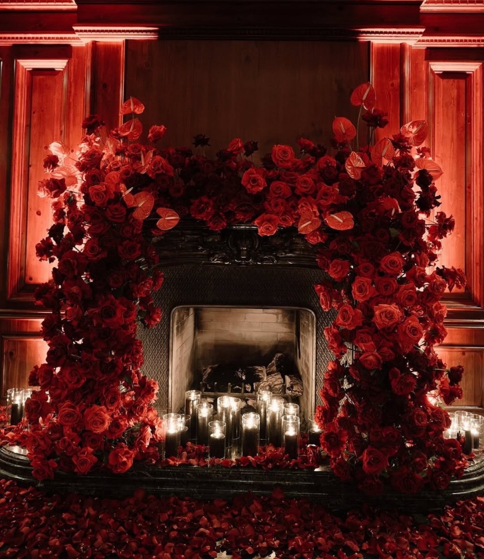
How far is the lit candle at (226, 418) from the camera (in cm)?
230.9
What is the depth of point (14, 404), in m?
2.56
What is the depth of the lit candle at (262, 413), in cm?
249.0
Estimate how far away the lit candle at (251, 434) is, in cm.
219.9
